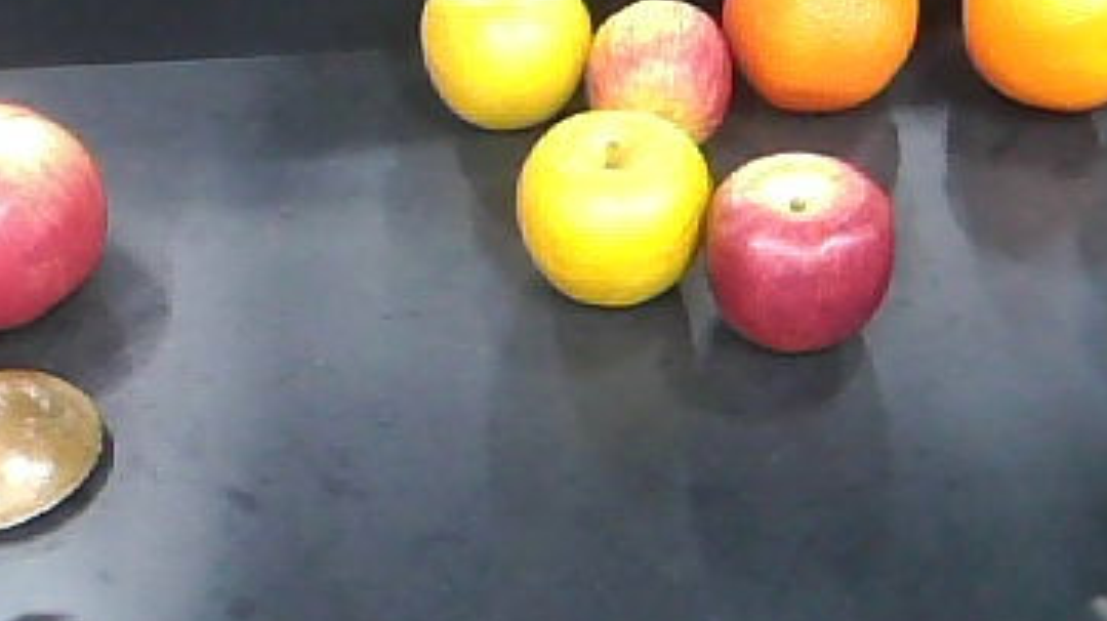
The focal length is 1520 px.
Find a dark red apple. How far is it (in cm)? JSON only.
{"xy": [797, 222], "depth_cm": 59.3}
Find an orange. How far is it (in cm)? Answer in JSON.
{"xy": [819, 16], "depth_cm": 69.4}
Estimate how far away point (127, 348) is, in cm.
62.9
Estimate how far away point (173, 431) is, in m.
0.598
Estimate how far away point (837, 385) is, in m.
0.616
